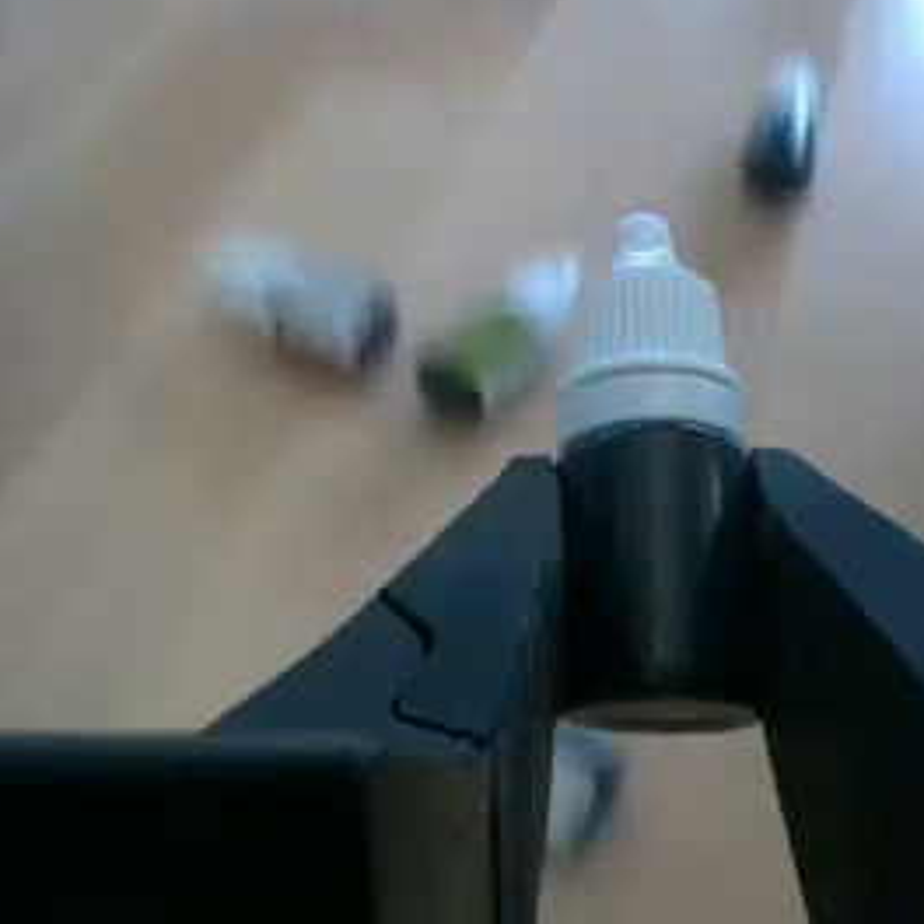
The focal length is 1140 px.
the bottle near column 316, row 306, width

approximately 2.1 cm

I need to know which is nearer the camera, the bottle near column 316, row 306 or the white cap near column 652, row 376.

the white cap

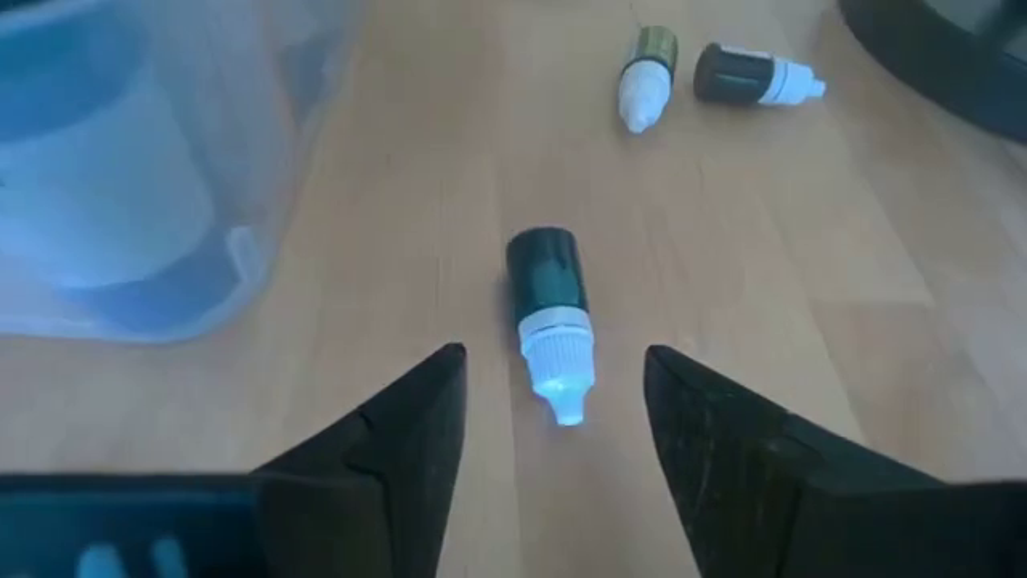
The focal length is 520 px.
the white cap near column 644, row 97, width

approximately 1.7 cm

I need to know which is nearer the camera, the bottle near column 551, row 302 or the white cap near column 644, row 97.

the bottle

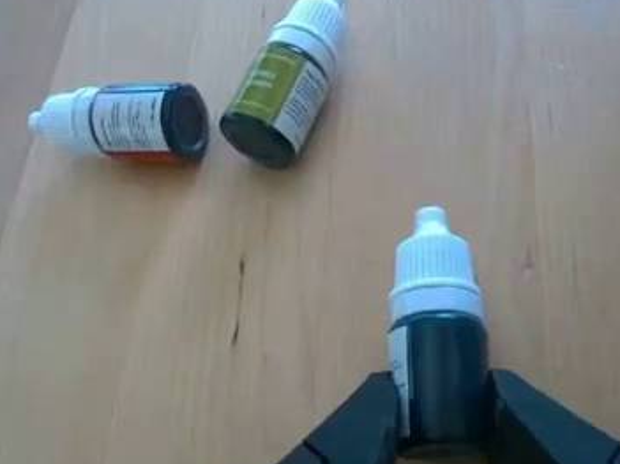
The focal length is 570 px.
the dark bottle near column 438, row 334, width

approximately 1.6 cm

